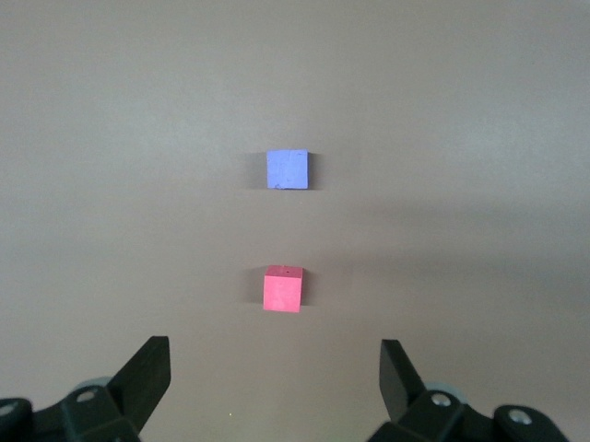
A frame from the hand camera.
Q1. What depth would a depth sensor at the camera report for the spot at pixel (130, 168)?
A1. Around 61.6 cm.

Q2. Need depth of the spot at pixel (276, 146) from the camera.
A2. Around 59.9 cm.

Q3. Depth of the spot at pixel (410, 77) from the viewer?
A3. Around 57.1 cm.

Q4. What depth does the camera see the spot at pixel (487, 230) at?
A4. Around 60.6 cm.

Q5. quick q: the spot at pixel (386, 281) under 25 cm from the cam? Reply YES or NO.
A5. NO.

